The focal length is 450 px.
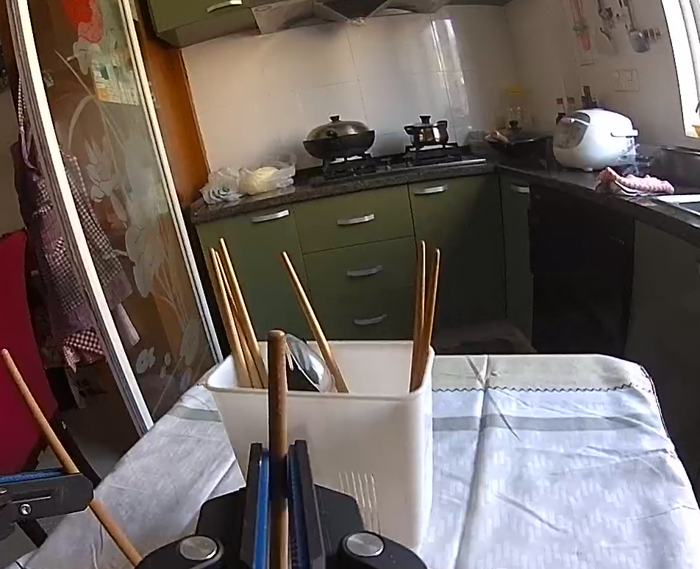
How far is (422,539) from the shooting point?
0.295 meters

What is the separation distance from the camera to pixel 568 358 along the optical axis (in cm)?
52.7

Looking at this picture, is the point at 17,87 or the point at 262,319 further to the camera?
the point at 262,319

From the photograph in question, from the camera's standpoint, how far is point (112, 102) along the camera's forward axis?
46.70 inches

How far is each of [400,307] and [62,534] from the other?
1711 mm

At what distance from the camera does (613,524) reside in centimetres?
28.6

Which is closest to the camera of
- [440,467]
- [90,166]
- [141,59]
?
[440,467]

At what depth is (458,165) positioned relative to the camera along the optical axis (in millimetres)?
1816

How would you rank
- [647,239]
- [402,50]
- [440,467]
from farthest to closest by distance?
1. [402,50]
2. [647,239]
3. [440,467]

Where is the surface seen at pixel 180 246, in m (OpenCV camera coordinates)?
(-0.647, -0.160, 1.665)

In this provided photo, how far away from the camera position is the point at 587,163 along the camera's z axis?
4.525 ft

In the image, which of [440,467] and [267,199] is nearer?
[440,467]

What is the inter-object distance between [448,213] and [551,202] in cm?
52.3

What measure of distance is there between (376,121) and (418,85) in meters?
0.303

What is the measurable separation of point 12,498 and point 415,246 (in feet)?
5.935

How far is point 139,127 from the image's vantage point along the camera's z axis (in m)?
1.409

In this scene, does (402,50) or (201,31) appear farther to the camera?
(402,50)

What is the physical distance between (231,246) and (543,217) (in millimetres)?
1205

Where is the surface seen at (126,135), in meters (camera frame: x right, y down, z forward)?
(-0.685, -0.499, 1.267)

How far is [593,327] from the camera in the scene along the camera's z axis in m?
1.254

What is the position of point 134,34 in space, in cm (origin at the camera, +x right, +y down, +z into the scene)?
(-76.0, -100.1, 141.1)

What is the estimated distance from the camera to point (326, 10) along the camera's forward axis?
5.975 feet

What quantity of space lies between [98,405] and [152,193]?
1209 millimetres
